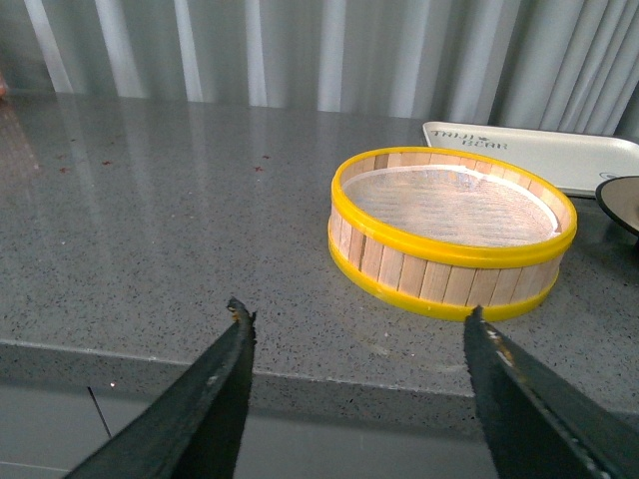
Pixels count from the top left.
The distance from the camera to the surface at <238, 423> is 8.7 cm.
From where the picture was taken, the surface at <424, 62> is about 73.8 cm away.
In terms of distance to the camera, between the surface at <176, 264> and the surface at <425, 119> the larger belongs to the surface at <425, 119>.
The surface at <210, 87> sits 82.5 cm from the camera.
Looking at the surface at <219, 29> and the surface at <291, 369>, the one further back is the surface at <219, 29>.
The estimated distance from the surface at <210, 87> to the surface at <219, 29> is 11.3 cm.
